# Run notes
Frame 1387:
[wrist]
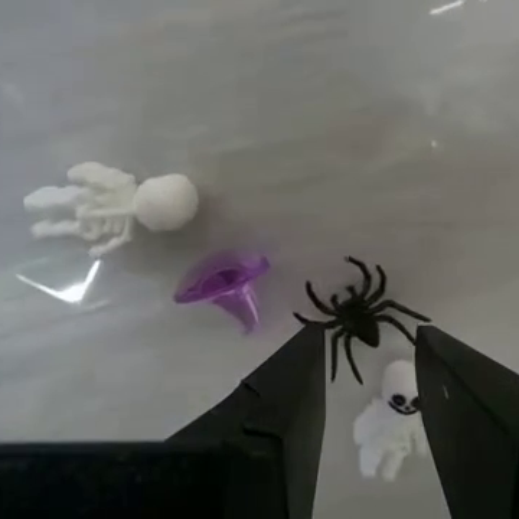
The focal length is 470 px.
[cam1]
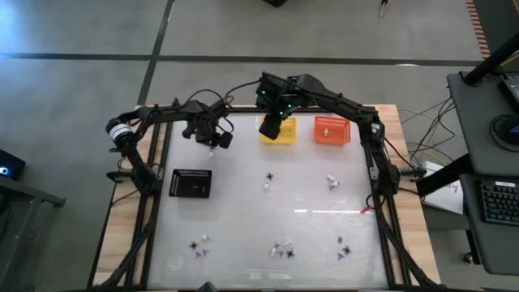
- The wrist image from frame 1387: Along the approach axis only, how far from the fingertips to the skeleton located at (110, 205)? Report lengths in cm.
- 0.7 cm
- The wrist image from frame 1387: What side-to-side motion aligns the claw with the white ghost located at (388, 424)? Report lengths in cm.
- 0.6 cm right
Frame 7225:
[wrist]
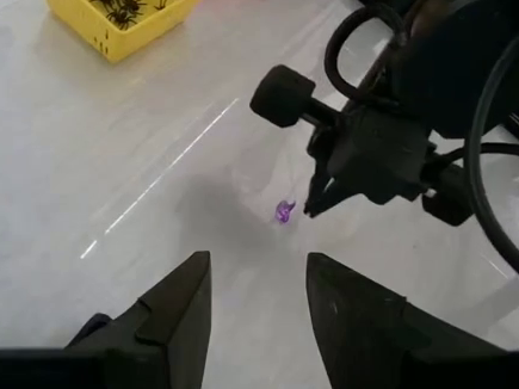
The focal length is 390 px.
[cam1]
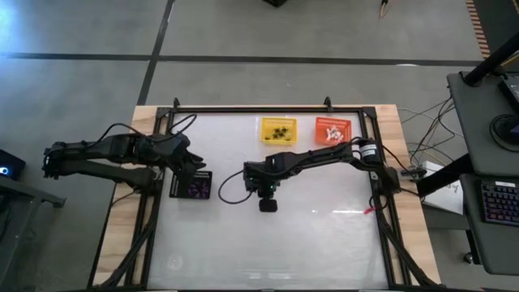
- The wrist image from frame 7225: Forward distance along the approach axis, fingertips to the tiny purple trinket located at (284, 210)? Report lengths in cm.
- 27.4 cm
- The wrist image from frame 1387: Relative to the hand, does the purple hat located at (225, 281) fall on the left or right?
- Left
